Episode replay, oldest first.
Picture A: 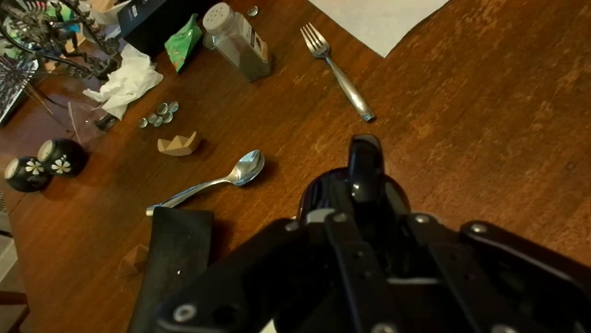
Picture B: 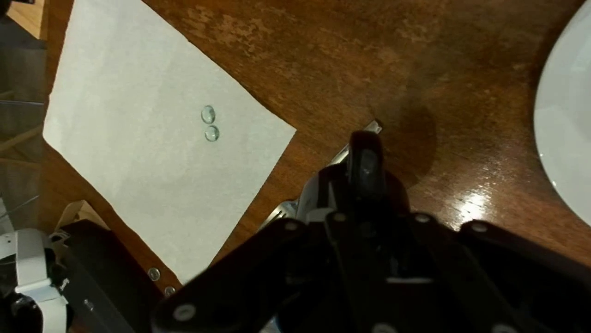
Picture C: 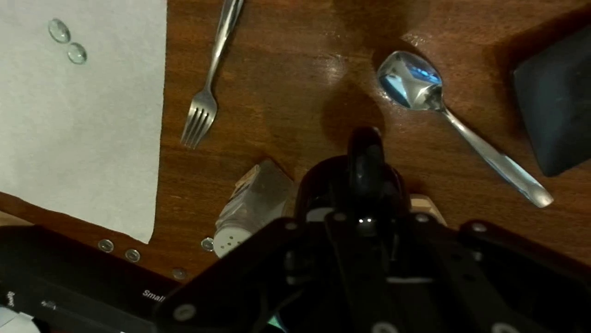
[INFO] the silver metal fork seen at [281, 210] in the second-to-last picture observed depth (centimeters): 37.7
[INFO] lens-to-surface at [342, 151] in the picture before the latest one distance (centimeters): 33.1
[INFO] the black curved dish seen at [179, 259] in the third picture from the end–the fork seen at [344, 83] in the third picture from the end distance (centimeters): 29.1
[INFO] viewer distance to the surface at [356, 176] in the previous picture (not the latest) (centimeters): 15.5
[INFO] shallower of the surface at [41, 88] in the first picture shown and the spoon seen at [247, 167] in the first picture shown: spoon seen at [247, 167] in the first picture shown
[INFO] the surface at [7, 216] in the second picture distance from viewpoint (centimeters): 224.1
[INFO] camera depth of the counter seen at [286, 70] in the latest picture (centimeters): 29.7
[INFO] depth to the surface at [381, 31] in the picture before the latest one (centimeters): 29.5
